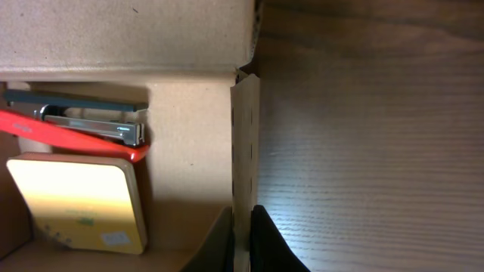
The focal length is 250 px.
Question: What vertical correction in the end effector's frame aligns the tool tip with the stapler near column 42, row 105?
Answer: 2.6 cm up

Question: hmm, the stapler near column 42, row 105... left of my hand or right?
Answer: left

